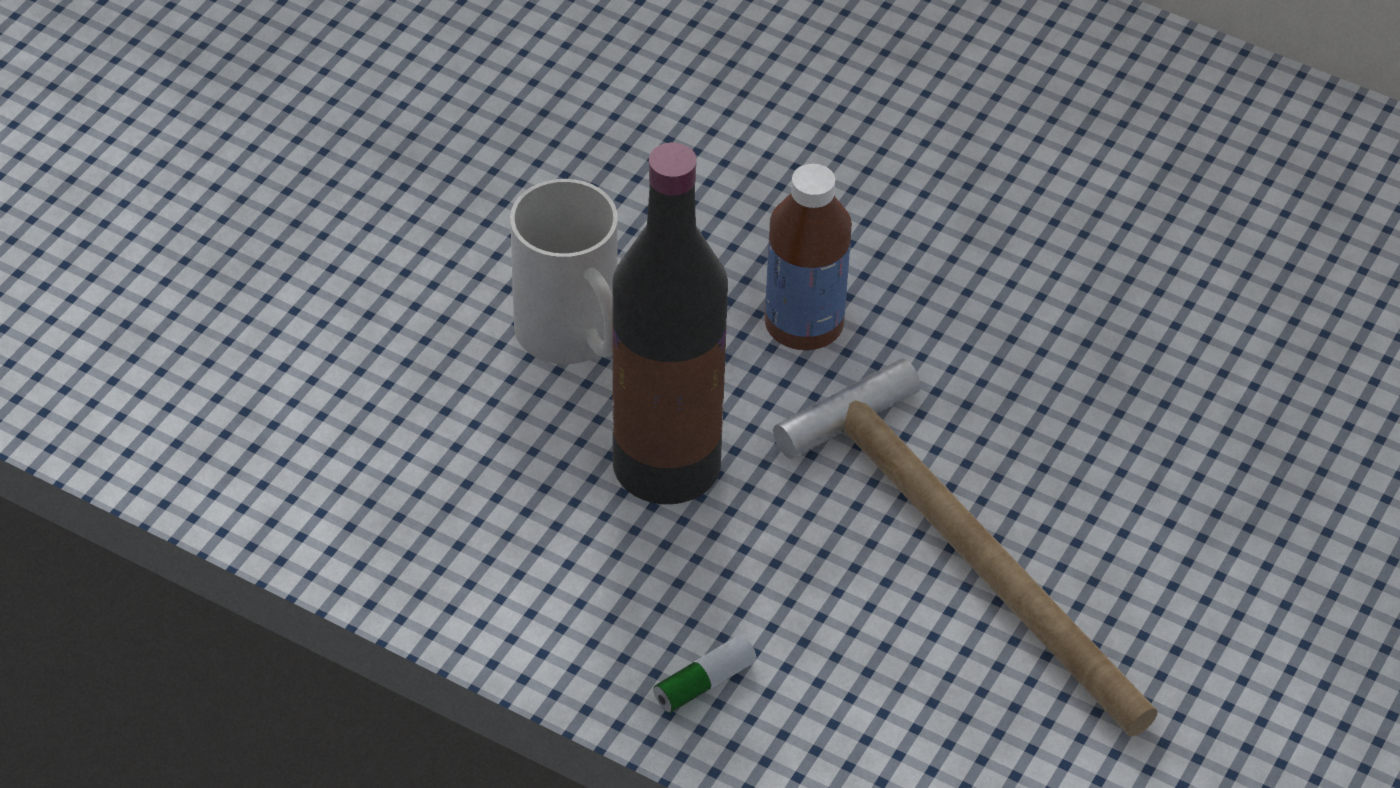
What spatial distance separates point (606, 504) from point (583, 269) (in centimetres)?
16.4

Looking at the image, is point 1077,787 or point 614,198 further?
point 614,198

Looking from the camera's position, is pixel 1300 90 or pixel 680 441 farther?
pixel 1300 90

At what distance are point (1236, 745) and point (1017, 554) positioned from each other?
0.674 feet

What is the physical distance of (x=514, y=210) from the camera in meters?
2.299

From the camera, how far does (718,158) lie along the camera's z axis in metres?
2.495

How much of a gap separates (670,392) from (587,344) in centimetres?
17.6

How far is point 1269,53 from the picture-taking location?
101.67 inches

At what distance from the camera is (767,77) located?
8.378ft

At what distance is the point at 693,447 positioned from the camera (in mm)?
2236

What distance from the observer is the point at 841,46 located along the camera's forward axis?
2578 mm

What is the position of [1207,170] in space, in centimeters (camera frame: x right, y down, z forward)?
(38.5, -17.0, 249.7)

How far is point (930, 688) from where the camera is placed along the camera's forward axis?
217.9cm

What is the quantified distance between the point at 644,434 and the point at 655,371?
0.224ft

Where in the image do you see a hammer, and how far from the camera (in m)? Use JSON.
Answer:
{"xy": [961, 530], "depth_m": 2.236}

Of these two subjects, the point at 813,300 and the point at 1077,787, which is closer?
the point at 1077,787

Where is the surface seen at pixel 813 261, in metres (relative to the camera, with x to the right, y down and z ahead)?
(0.079, -0.093, 2.299)

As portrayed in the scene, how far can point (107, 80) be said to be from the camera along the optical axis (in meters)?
2.537

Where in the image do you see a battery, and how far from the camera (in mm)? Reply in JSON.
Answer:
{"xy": [704, 673], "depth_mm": 2159}
